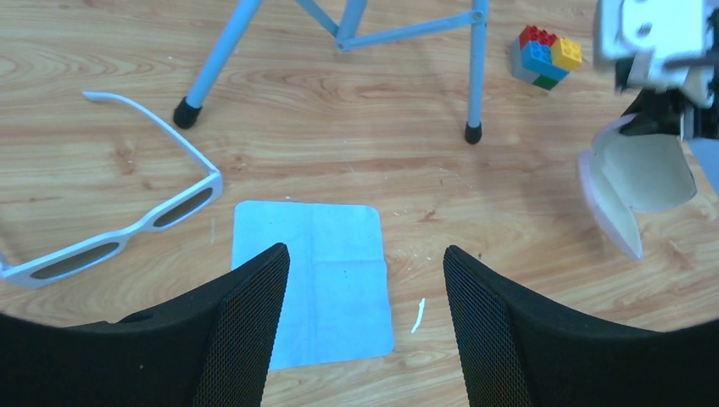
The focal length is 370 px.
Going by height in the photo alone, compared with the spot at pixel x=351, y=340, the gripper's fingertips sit higher.
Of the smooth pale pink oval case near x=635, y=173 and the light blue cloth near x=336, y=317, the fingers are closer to the light blue cloth.
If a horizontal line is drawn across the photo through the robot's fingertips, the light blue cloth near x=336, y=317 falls below it.
